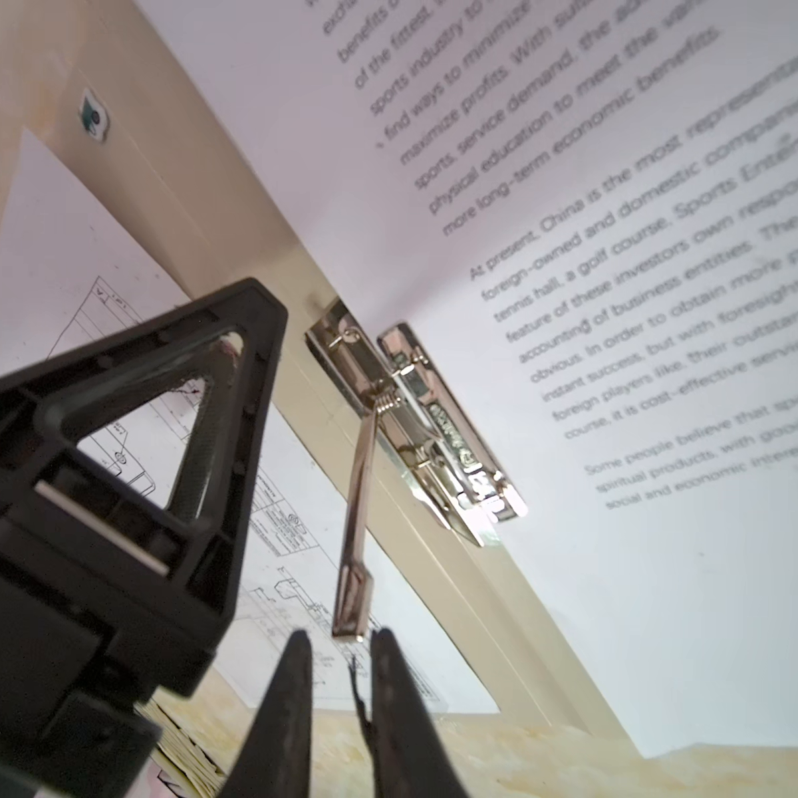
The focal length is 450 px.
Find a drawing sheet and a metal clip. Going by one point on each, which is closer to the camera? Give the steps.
Drawing sheet: pixel (74, 284), depth ≈ 18.9 cm
Metal clip: pixel (451, 469), depth ≈ 15.7 cm
Comparison: 15.7 < 18.9
Closer: metal clip
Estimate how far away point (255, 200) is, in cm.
13.6
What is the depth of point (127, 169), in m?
0.150
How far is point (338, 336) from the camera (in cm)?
14.8
